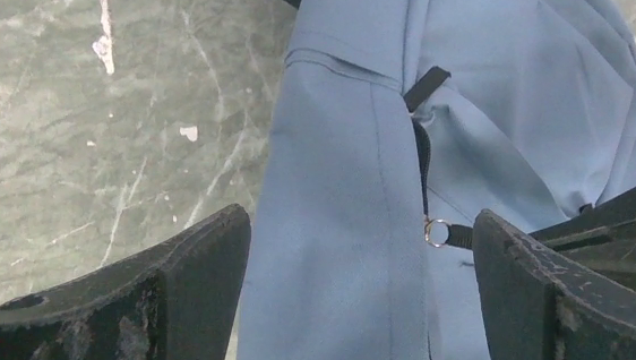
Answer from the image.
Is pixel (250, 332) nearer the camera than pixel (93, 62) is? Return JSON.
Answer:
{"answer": true}
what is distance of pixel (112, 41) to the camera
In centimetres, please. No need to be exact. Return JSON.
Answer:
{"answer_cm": 35}
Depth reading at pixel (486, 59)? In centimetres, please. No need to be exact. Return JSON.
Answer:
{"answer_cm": 32}
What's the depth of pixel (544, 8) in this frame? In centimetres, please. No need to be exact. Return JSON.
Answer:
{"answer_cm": 35}
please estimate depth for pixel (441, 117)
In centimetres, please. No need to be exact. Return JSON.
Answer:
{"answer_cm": 27}
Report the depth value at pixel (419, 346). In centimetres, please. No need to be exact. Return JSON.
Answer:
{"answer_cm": 19}
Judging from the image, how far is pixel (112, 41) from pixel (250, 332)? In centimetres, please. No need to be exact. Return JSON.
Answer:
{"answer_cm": 23}
